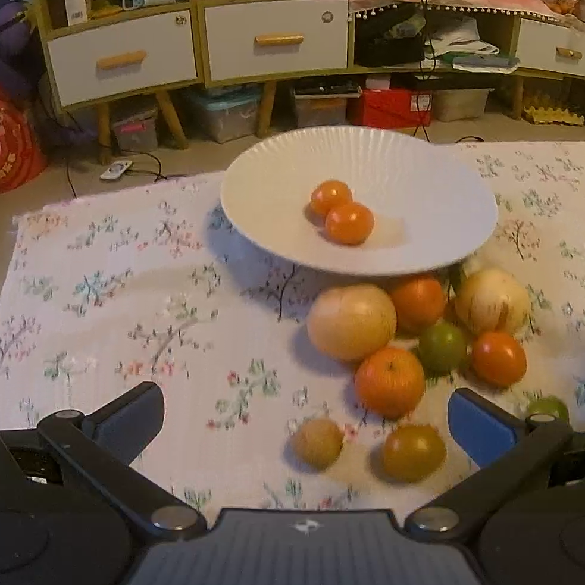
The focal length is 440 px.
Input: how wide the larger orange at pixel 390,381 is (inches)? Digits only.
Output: 1.5
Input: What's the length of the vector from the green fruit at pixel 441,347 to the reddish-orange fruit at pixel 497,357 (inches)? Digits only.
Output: 1.3
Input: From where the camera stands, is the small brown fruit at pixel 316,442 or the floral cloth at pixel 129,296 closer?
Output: small brown fruit
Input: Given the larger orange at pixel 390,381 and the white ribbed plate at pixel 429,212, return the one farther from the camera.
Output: white ribbed plate
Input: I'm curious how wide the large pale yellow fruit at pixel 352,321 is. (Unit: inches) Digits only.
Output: 2.0
